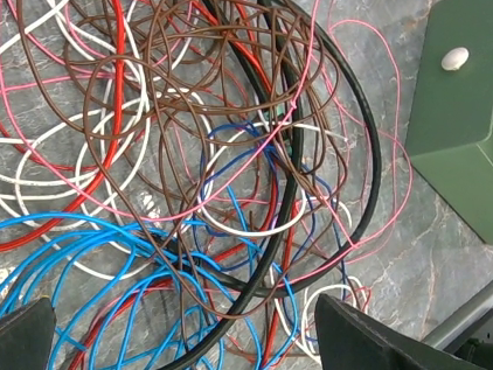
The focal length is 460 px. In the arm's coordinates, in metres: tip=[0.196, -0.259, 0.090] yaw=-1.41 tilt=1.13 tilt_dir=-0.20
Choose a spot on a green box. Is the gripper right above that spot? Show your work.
Green box: pixel (490, 166)
Where the gripper would land: (83, 310)
Gap right in the picture ≈ 0.323 m
Gap up in the picture ≈ 0.115 m
Picture right, in the arm's axes = (cos(yaw), sin(yaw)) = (cos(-1.41), sin(-1.41)) = (0.160, -0.987)
Picture up, in the arm's axes = (-sin(yaw), cos(yaw)) = (0.987, 0.160)
Move = gap right × picture right + gap up × picture up = 0.323 × (0.160, -0.987) + 0.115 × (0.987, 0.160) = (0.165, -0.300) m
New position = tip + move = (0.196, -0.259) + (0.165, -0.300) = (0.361, -0.559) m
Length of the move = √(0.165² + (-0.300)²) = 0.342 m
Lined up (within 0.02 m)? 0.342 ≥ 0.02, so no
